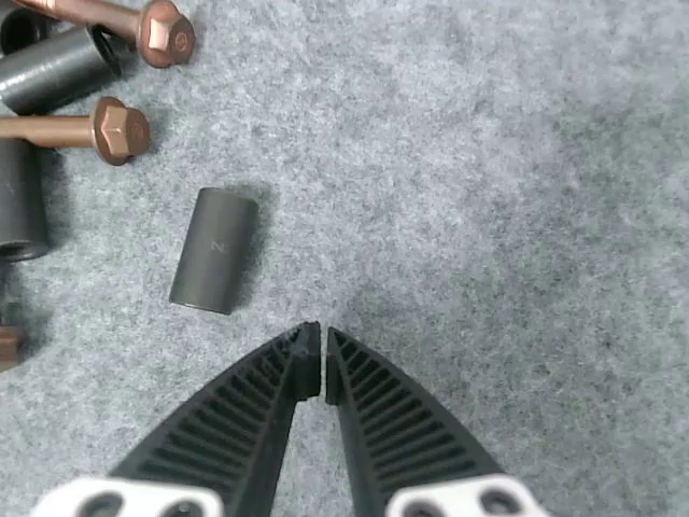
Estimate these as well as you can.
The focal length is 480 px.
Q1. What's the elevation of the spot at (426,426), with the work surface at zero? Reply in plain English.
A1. Its height is 48 millimetres.

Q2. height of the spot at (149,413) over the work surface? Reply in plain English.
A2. It's 0 millimetres up.

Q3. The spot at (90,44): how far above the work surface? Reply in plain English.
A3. It's 16 millimetres up.

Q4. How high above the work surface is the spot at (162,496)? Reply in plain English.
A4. Its height is 72 millimetres.

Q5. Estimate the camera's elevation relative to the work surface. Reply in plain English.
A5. The camera is at 147 millimetres.

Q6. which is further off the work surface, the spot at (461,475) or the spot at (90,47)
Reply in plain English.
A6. It's the spot at (461,475).

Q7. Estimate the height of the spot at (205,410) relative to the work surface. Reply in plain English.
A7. Its height is 50 millimetres.

